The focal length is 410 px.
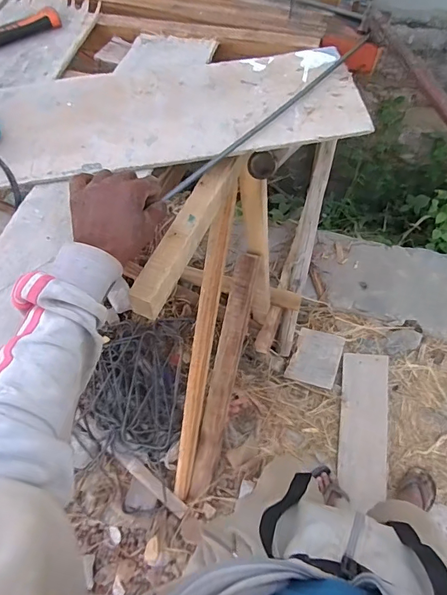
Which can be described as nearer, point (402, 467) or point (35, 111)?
point (35, 111)

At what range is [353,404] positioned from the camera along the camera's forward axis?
1.417 m

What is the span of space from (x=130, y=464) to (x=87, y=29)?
3.871ft

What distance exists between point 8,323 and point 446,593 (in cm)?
52.7

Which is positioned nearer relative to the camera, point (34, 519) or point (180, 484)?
point (34, 519)

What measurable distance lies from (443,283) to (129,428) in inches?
48.81

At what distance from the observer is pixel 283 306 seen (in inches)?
57.95

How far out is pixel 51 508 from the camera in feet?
1.045

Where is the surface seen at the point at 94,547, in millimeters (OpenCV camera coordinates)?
(-400, 778, 1282)

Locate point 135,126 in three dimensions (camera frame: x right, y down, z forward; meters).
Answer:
(-0.129, -0.250, 0.601)

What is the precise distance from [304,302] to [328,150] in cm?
55.2

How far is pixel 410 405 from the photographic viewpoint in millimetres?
1441

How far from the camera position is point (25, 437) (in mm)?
365

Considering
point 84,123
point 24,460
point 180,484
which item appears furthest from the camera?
point 180,484

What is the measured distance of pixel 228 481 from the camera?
133.0 cm

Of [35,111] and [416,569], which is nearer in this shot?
[416,569]

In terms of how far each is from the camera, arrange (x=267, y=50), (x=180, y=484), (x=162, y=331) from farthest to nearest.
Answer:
(x=162, y=331), (x=180, y=484), (x=267, y=50)

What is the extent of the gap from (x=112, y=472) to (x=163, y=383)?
1.084 feet

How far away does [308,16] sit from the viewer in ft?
2.323

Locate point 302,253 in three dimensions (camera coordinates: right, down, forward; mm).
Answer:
(287, -158, 1491)

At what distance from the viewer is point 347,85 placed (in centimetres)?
61.5

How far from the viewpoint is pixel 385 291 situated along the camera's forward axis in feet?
5.193

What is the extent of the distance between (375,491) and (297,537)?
3.250 feet
